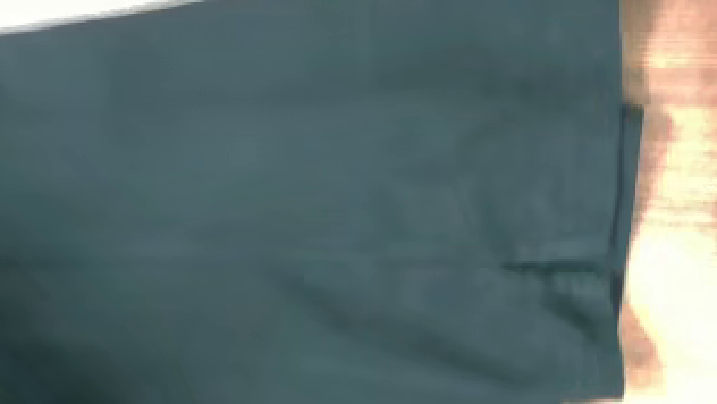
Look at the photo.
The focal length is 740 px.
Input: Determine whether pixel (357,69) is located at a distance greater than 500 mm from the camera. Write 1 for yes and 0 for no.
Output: 0
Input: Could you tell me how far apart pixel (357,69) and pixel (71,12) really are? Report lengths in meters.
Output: Looks like 0.143 m.
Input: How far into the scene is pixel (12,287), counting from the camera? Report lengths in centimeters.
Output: Maybe 37.6 cm.
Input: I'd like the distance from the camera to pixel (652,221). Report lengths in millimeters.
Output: 270 mm or so.
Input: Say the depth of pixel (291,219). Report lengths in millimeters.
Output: Depth: 323 mm.
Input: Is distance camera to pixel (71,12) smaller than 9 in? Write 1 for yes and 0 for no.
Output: 0
